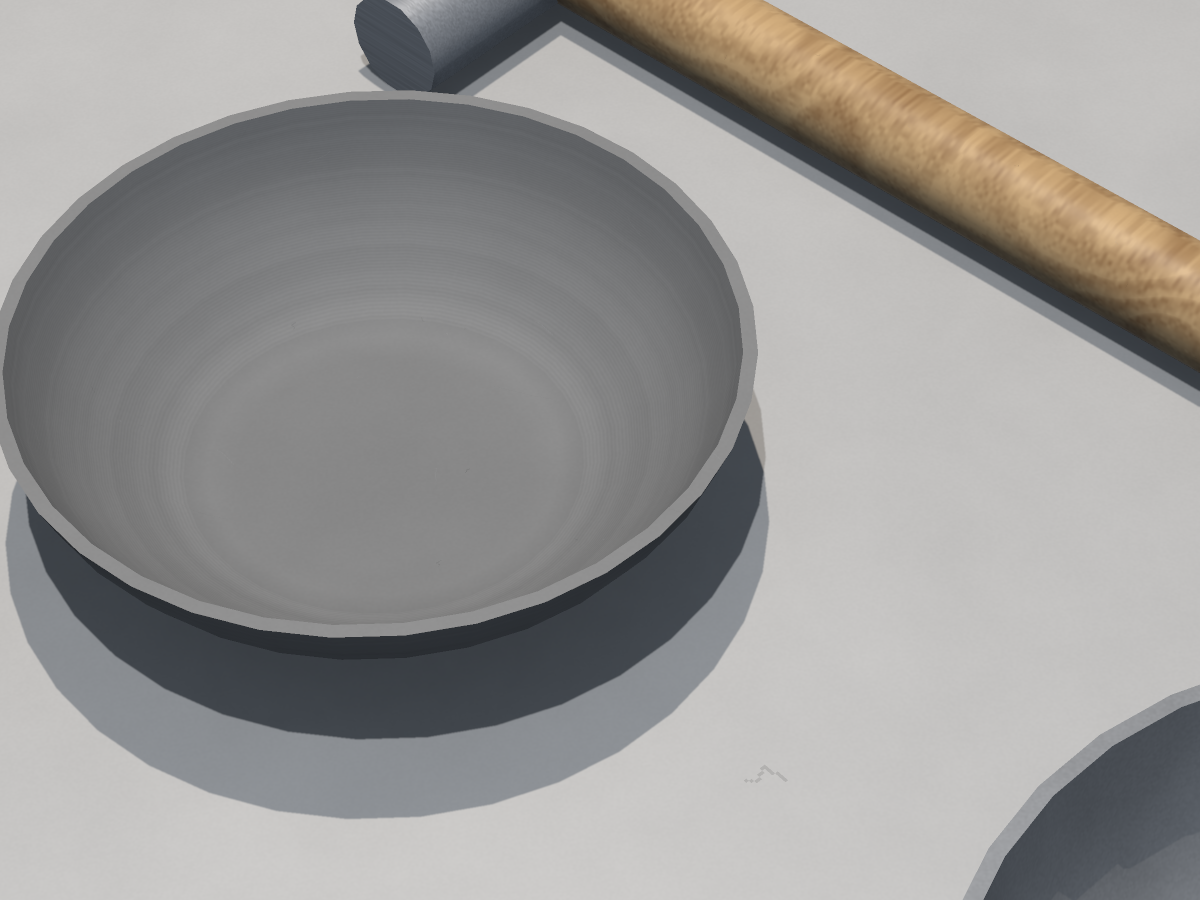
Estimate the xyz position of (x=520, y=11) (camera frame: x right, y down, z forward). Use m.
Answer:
(-0.019, -0.105, 0.693)

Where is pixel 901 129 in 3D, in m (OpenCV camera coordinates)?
(0.068, -0.072, 0.649)

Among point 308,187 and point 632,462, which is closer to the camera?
point 632,462

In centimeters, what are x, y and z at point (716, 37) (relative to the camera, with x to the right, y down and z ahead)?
(2.7, -9.6, 67.4)

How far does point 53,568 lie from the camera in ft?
1.941

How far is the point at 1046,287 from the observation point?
2.126 feet

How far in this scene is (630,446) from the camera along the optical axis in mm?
601

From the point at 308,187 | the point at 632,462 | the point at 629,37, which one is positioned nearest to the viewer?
the point at 632,462

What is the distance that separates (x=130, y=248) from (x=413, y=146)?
0.066 meters

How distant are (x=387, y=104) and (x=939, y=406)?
0.137 m

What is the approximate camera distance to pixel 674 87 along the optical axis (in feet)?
2.279

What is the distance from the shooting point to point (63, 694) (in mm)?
570

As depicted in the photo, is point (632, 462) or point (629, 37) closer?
point (632, 462)

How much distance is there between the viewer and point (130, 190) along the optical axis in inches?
24.21

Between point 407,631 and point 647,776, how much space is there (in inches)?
2.36

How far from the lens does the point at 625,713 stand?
566 mm

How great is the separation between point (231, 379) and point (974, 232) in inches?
6.61

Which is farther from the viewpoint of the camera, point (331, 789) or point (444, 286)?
point (444, 286)

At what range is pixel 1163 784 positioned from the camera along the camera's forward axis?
0.497m

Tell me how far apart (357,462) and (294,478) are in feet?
0.045

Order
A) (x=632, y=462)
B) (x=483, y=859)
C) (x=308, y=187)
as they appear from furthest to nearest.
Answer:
(x=308, y=187) > (x=632, y=462) > (x=483, y=859)

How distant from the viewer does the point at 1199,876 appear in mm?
506

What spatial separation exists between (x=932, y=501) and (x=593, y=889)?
0.120 m
